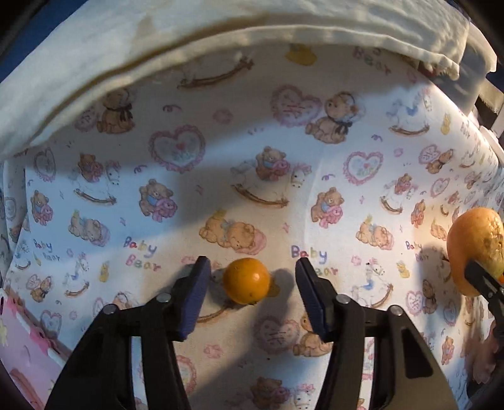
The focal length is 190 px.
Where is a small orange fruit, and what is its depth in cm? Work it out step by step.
Pixel: (247, 280)
Edges: (226, 294), (267, 268)
Span in pixels = sqrt((267 - 226)^2 + (294 - 268)^2) = 49 px
Real span ≈ 2.8 cm
Distance = focal length * real span / span in pixels = 190 * 2.8 / 49 = 10.9 cm
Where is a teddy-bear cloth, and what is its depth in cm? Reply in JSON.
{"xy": [252, 177], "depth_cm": 12.7}
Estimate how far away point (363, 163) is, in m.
0.12
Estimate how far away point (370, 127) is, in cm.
9.8
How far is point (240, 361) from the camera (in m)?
0.09
